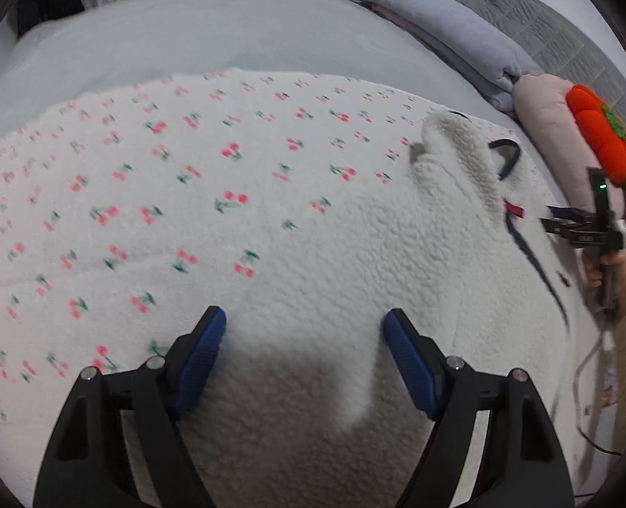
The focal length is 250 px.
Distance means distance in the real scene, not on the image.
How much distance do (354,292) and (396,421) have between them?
0.067 metres

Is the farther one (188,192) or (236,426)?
(188,192)

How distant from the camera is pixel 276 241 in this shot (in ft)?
0.378

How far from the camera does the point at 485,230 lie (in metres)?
0.157

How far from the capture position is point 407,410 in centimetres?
9.9

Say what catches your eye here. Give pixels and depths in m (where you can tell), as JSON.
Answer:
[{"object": "cable", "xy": [576, 385]}, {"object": "cream fleece jacket", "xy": [398, 255], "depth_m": 0.126}, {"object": "pink pillow", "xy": [554, 127]}, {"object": "white cherry-print blanket", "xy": [151, 185], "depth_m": 0.106}, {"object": "grey bed", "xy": [192, 41]}, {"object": "orange pumpkin cushion", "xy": [599, 132]}]

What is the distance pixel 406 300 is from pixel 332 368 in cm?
5.0

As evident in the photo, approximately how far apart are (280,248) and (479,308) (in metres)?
0.133

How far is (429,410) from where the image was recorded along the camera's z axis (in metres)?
0.062

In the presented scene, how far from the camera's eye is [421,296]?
122mm

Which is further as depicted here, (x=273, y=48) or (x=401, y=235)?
(x=273, y=48)

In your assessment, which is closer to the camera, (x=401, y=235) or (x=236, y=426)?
(x=236, y=426)

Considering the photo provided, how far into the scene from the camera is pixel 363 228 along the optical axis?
0.124m

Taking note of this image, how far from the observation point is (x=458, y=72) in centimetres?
47.4

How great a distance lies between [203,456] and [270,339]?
60mm

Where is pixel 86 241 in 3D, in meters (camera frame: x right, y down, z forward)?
(-0.107, -0.006, 0.085)

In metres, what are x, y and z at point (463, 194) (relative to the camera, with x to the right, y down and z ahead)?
(0.105, -0.041, 0.151)

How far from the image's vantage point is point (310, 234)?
4.67 inches
